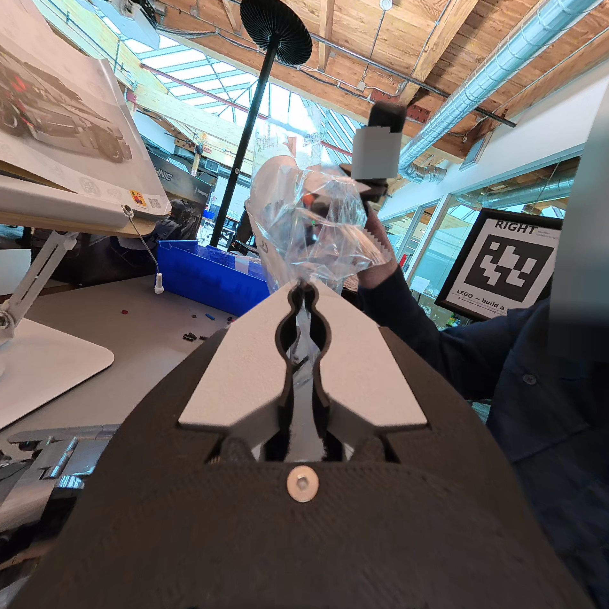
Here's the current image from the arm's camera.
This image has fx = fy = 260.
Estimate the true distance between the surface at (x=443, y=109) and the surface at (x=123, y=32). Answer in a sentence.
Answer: The Euclidean distance from the surface at (x=443, y=109) to the surface at (x=123, y=32) measures 427.2 centimetres.
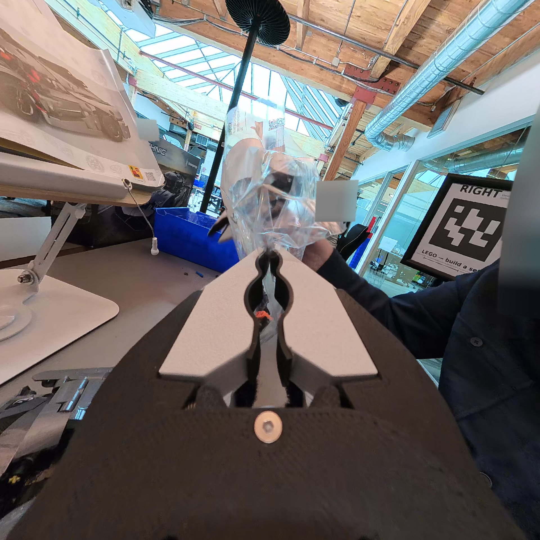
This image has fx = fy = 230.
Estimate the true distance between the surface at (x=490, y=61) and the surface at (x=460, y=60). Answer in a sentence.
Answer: The Euclidean distance from the surface at (x=490, y=61) to the surface at (x=460, y=60) measures 146.6 centimetres.
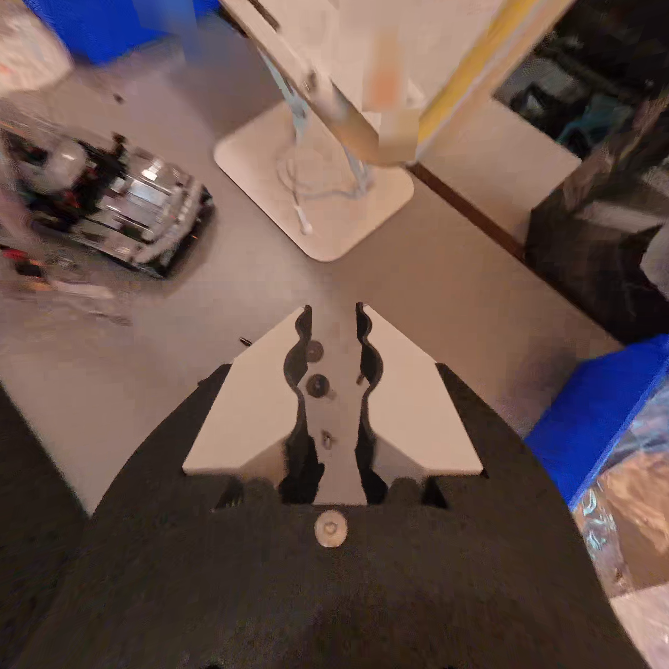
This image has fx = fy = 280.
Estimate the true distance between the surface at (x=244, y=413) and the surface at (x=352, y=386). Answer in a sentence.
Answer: The Euclidean distance from the surface at (x=244, y=413) to the surface at (x=352, y=386) measures 22.2 centimetres.
